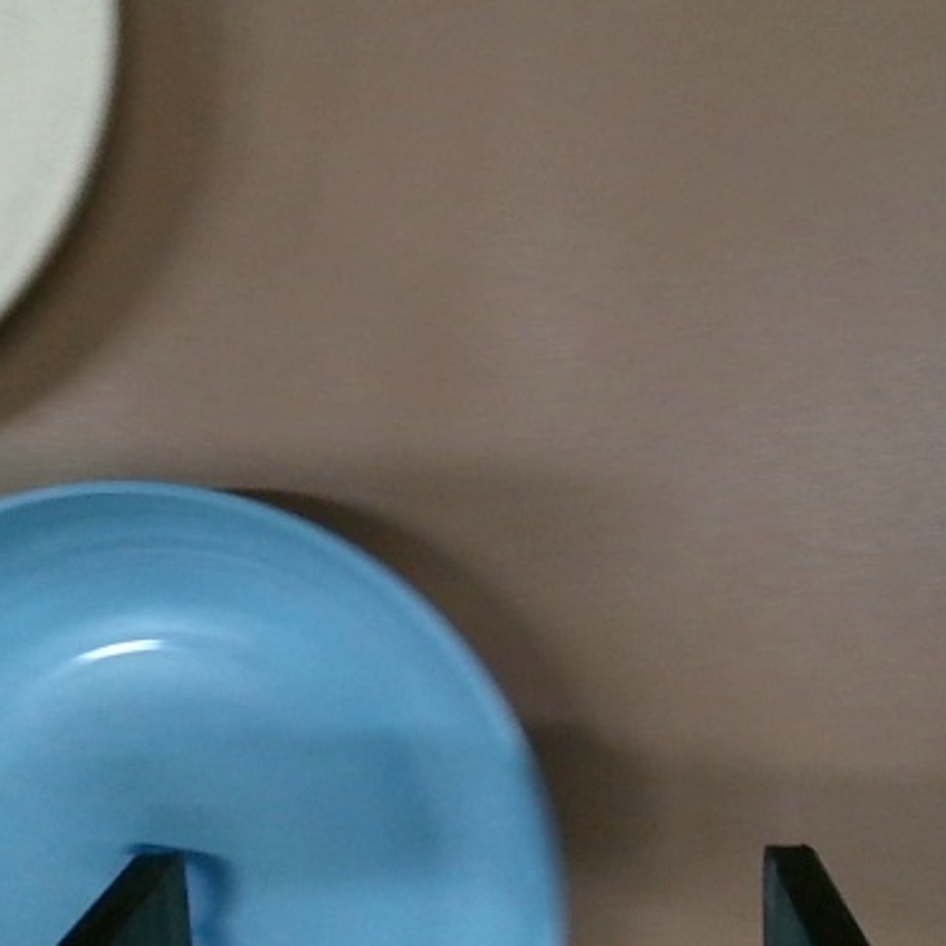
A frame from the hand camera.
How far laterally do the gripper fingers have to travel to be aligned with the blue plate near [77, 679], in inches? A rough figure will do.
4 inches left
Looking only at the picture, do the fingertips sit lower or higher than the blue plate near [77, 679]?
lower
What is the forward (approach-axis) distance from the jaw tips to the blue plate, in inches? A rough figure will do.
about 3 inches
